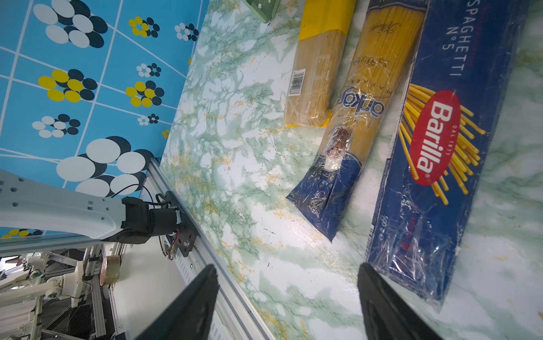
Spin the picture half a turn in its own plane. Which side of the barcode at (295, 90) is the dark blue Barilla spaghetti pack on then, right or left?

left

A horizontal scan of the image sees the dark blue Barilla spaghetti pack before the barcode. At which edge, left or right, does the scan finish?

left

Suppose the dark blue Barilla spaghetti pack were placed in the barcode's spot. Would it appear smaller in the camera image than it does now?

yes

